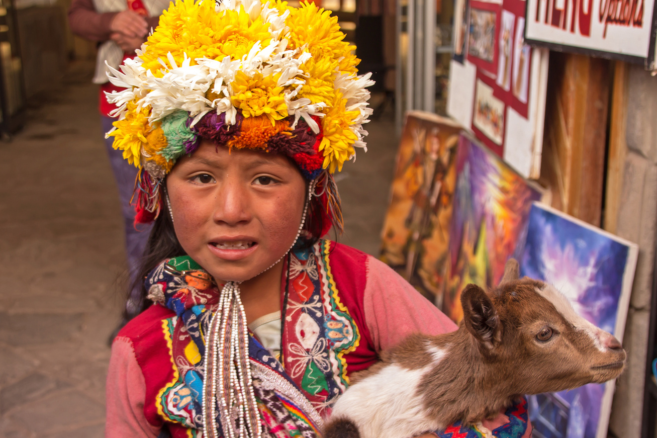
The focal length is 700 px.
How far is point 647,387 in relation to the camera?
228 cm

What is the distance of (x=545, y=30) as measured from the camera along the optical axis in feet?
8.68

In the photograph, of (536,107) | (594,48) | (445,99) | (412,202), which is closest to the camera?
(594,48)

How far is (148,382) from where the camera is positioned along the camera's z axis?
145 centimetres

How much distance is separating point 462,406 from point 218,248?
0.56m

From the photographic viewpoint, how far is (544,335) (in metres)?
1.34

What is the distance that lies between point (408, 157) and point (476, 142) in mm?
863

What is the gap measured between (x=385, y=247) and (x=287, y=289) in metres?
3.12

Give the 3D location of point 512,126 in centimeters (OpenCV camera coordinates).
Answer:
(79, -39, 304)

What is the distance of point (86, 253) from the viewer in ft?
17.4

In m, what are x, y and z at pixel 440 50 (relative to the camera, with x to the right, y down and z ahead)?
(0.89, -1.34, 5.64)

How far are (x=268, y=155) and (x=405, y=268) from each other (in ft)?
10.3

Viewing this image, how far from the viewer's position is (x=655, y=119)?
7.25 ft

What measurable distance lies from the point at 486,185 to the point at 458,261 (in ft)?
1.45

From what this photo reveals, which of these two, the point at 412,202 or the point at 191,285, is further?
the point at 412,202

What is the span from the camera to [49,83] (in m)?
12.4

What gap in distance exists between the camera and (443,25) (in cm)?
565

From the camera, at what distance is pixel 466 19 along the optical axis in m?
3.88

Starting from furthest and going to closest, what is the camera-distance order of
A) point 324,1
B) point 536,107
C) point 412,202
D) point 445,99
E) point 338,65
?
point 324,1 → point 445,99 → point 412,202 → point 536,107 → point 338,65

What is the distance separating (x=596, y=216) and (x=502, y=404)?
1482 mm

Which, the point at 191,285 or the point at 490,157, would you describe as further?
the point at 490,157

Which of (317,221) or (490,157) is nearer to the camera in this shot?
(317,221)

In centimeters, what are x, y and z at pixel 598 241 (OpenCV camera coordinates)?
(93, 8, 245)
